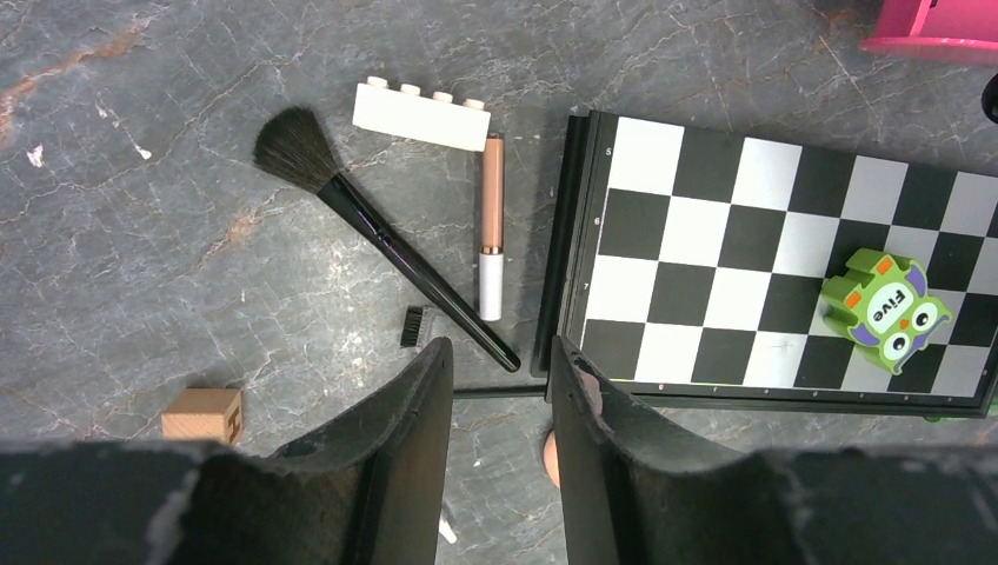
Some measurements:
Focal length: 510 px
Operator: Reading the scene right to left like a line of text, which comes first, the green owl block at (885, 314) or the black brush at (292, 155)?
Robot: the green owl block
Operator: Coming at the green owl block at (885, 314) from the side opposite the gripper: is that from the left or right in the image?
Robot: right
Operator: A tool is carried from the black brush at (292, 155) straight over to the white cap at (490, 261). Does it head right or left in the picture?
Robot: right
